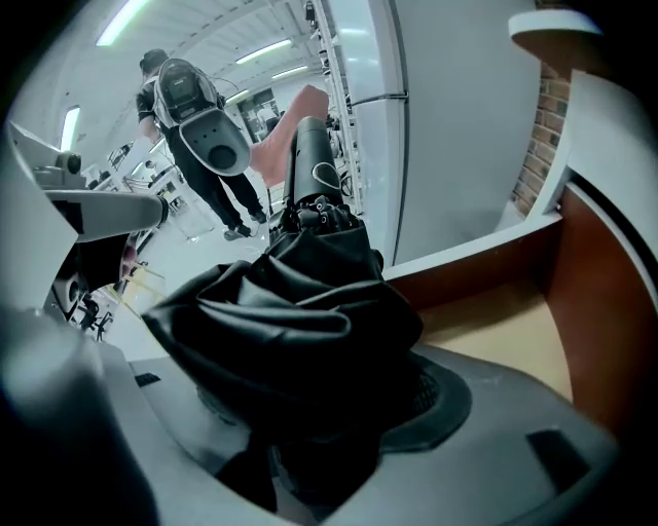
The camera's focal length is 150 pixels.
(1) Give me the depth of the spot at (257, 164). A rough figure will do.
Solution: Looks like 40 in.
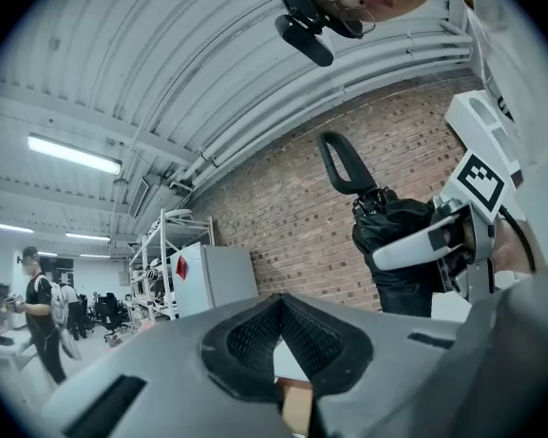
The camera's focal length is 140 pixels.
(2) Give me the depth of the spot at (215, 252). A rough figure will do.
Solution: Looks like 40 in.
